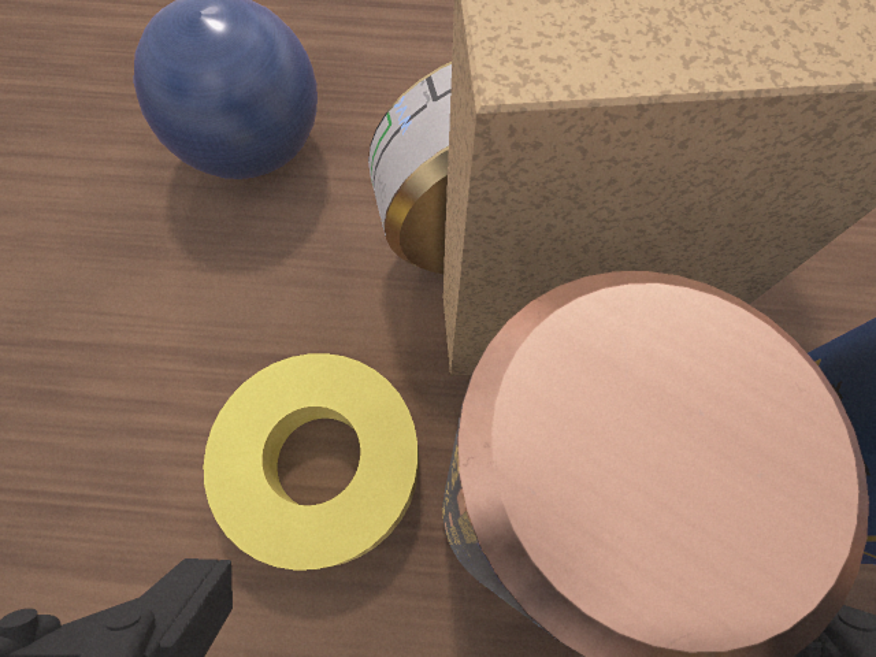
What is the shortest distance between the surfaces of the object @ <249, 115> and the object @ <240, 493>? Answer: 0.077 m
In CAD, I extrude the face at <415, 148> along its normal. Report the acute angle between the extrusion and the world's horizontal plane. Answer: 46 deg
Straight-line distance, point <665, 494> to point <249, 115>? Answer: 0.185 m
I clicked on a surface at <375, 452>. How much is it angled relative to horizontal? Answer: 0 deg
